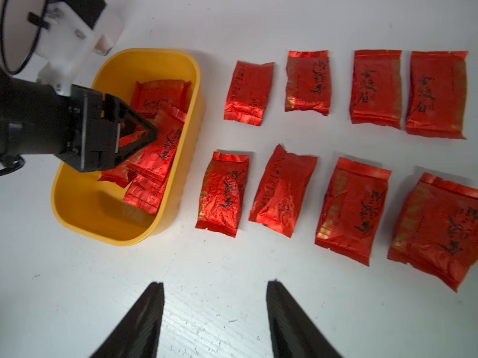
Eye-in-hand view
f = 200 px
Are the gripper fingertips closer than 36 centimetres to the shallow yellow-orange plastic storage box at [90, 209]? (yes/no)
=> yes
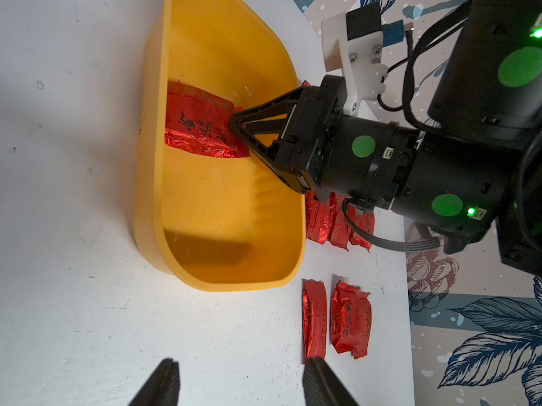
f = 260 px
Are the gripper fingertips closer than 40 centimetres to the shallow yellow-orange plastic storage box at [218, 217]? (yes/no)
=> yes
